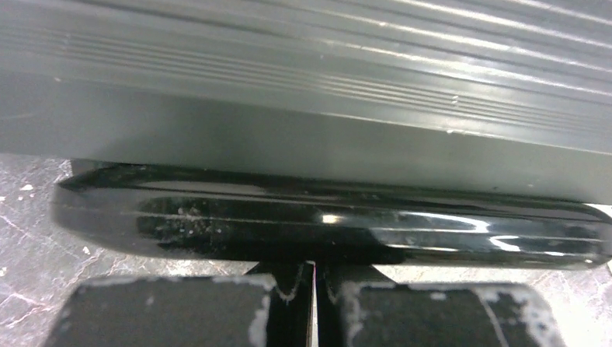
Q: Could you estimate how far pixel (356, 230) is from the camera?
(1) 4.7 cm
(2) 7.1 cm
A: (2) 7.1 cm
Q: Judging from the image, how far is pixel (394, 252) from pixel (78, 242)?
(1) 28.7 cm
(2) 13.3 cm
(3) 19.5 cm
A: (2) 13.3 cm
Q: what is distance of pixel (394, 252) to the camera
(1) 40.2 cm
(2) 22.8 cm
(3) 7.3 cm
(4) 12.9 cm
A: (3) 7.3 cm
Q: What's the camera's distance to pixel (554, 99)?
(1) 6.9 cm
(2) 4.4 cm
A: (1) 6.9 cm
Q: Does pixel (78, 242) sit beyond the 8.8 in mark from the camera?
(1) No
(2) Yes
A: (1) No
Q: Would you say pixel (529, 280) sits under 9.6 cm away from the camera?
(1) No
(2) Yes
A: (1) No
